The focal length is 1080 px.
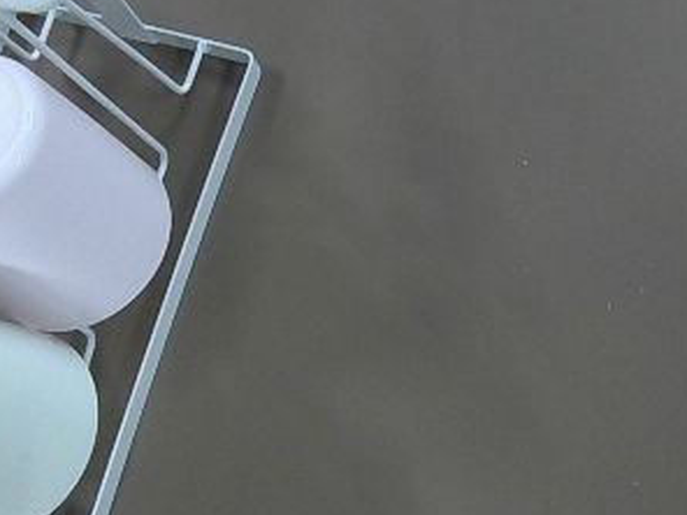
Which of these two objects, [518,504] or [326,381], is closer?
[518,504]

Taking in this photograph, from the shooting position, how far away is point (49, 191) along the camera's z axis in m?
0.336

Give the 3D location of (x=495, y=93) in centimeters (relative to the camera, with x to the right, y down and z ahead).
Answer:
(6.9, -7.5, 48.9)

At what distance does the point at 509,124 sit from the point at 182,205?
15.4cm

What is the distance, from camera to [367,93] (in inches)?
19.71

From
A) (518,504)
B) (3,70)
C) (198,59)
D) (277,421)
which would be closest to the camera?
(3,70)

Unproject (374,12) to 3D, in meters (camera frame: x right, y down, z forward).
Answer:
(0.015, -0.116, 0.512)

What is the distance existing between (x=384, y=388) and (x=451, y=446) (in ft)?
0.124

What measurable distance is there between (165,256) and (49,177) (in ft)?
0.542

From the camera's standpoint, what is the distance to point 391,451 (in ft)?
1.484

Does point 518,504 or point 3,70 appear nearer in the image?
point 3,70

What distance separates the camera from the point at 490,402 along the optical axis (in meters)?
0.450

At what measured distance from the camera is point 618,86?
0.478 metres

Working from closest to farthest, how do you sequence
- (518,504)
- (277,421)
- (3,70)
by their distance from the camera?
(3,70), (518,504), (277,421)

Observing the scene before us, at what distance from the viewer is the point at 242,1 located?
1.728ft

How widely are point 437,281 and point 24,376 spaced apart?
18.4 centimetres

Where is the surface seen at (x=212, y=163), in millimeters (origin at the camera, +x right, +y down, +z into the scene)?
(-60, -43, 504)

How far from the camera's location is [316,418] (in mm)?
462

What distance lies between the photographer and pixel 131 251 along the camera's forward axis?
37.8 centimetres

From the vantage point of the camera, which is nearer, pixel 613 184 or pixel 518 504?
pixel 518 504

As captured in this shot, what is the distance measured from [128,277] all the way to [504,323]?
0.538 ft

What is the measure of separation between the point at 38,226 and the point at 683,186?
0.270 meters

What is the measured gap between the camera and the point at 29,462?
35.8 centimetres
